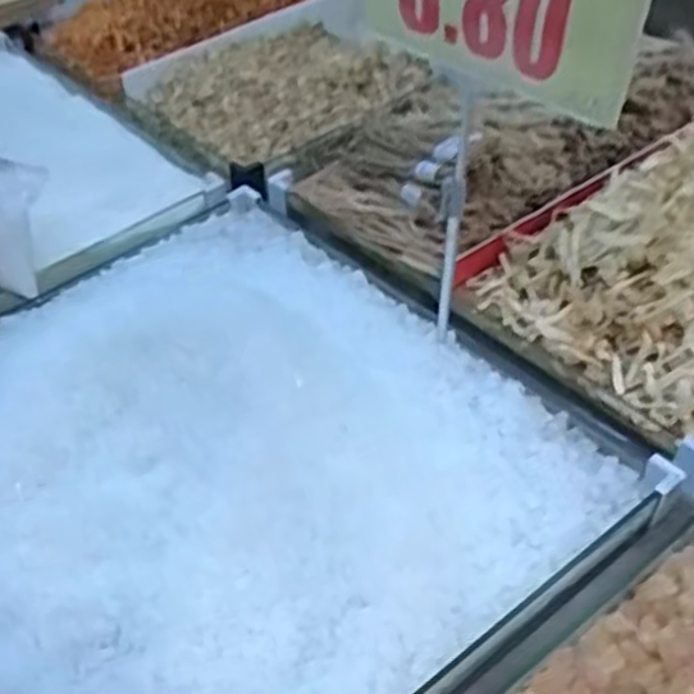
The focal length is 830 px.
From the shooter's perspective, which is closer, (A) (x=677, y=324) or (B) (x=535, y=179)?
(A) (x=677, y=324)

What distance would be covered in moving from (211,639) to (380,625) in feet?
0.538

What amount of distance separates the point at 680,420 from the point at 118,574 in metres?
0.647

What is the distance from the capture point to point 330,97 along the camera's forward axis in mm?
1471

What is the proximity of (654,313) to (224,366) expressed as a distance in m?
0.524

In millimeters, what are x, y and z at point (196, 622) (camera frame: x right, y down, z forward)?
(-146, 268, 762)

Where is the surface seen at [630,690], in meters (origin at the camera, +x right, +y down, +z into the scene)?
(0.263, 0.320, 0.749)

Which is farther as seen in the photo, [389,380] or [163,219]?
[163,219]

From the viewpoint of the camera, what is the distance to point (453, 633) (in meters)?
0.757

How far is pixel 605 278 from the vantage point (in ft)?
3.585

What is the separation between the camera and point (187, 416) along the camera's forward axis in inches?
34.03

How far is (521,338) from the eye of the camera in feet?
3.569

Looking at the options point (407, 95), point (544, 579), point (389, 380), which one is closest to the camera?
point (544, 579)

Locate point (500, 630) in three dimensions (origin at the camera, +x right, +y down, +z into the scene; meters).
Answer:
(0.146, 0.273, 0.771)

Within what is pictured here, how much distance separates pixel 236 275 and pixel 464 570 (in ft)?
1.642

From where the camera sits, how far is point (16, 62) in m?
1.631

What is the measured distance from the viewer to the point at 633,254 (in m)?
1.090

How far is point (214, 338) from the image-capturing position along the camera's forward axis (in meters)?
0.915

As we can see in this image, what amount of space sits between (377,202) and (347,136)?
0.216 meters

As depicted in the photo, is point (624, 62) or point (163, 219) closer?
point (624, 62)

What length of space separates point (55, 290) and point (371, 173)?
487 millimetres

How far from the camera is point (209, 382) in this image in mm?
878

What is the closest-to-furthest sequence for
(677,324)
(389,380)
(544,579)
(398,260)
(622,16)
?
1. (622,16)
2. (544,579)
3. (389,380)
4. (677,324)
5. (398,260)
